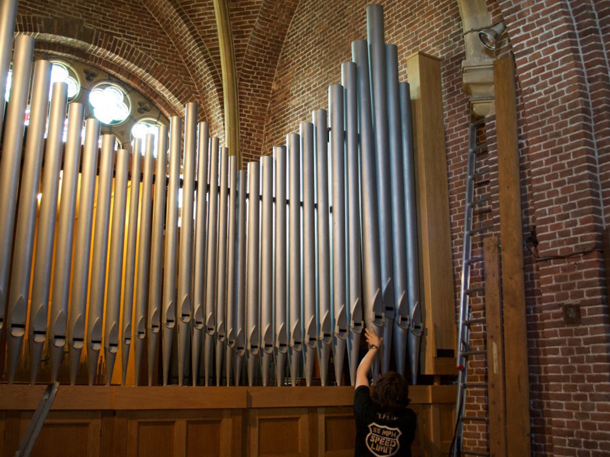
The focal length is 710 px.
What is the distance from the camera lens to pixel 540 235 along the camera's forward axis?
23.1 feet

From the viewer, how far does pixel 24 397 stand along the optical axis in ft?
18.5

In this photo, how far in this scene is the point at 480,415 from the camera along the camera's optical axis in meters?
7.63

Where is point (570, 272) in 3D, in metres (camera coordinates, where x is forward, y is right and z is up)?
(6.75, 2.49, -0.41)

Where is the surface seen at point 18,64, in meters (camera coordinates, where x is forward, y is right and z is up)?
(6.37, -2.60, 1.48)

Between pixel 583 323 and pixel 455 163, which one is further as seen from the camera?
pixel 455 163

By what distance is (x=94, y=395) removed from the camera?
6.02m

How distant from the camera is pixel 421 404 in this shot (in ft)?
25.4

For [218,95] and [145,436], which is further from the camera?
[218,95]

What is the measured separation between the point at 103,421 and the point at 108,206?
195 centimetres

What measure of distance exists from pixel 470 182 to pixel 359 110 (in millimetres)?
1554

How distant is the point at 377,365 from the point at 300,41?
6699 millimetres

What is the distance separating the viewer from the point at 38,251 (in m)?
6.11

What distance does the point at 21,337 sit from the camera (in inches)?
225

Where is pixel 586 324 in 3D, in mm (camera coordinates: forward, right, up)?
(6544, 2560, -872)

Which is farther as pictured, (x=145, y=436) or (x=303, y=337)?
(x=303, y=337)

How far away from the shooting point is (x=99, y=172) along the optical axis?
22.1ft

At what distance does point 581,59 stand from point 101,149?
4749 millimetres

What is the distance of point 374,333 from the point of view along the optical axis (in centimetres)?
733

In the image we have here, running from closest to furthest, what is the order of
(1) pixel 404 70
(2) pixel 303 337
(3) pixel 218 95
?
(2) pixel 303 337, (1) pixel 404 70, (3) pixel 218 95

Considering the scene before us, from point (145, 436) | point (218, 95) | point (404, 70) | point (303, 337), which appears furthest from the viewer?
point (218, 95)

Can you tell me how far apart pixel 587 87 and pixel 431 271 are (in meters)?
2.49

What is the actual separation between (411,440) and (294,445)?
6.02ft
